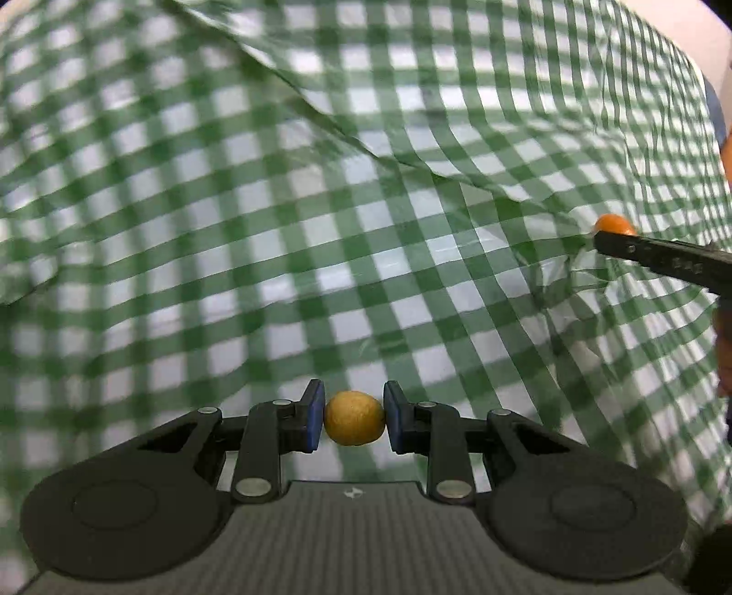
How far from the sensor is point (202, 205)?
0.332m

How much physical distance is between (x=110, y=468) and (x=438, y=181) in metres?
0.395

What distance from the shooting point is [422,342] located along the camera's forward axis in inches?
12.01

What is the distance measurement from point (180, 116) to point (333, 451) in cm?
36.4

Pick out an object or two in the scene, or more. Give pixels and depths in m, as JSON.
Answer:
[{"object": "orange fruit", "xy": [613, 224], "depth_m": 0.215}, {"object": "green-and-white checked cloth", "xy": [275, 229], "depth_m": 0.353}, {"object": "small yellow-brown fruit", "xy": [355, 418], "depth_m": 0.121}]

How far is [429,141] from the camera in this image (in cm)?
39.1

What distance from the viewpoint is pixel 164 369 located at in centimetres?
27.3

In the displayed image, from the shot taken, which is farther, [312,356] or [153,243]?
[153,243]

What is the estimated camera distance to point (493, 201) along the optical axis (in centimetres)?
36.0

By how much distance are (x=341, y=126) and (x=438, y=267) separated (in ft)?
0.627

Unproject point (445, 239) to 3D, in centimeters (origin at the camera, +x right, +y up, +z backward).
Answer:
(10.0, 7.3, -36.5)

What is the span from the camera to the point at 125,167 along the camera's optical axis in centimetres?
28.8

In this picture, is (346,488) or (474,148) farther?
(474,148)

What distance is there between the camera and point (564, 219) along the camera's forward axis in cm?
32.5

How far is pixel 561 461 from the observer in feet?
0.200

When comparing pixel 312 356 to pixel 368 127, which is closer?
pixel 312 356

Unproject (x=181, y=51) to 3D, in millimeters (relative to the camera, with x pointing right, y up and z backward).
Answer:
(-186, 271, -251)

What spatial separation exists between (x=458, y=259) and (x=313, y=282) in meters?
0.157
